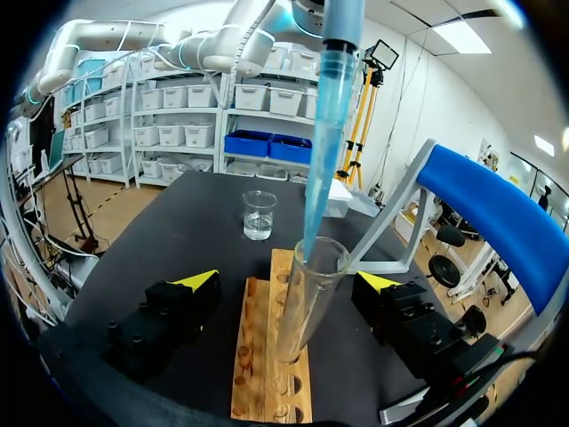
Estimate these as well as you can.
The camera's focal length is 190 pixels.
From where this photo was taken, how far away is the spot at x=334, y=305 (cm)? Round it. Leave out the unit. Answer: 26
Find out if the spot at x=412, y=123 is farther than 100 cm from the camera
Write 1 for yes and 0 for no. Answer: 1
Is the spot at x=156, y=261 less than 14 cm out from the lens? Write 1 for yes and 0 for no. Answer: 0
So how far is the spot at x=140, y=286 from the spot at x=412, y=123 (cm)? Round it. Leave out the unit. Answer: 299
